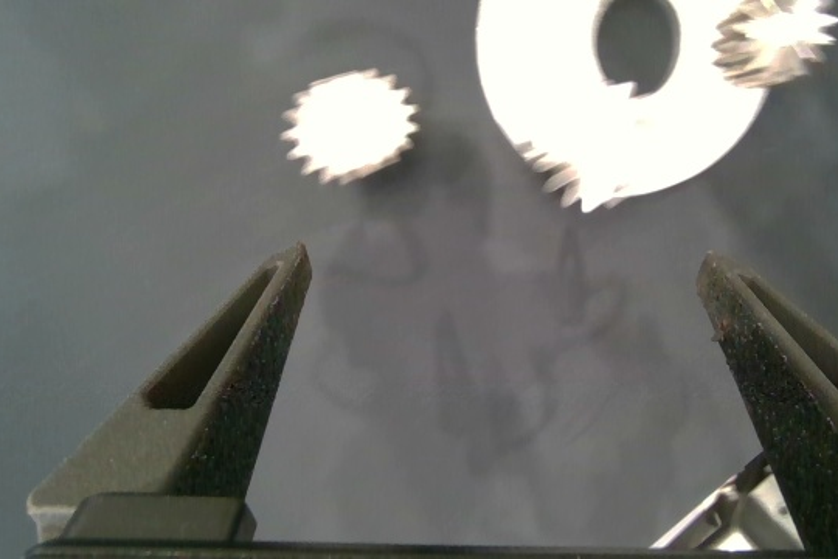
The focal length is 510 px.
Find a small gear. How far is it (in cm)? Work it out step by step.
Location: (354, 129)
Edges: (332, 77), (367, 175)
Size in the image = √((367 − 332)² + (175 − 77)²) = 104 px
Actual size ≈ 4.1 cm
Depth = focal length × actual size ÷ size in the image = 510 × 4.1 ÷ 104 = 20.1 cm
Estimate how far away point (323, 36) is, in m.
0.222
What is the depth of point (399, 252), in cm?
24.7
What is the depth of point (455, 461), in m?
0.276
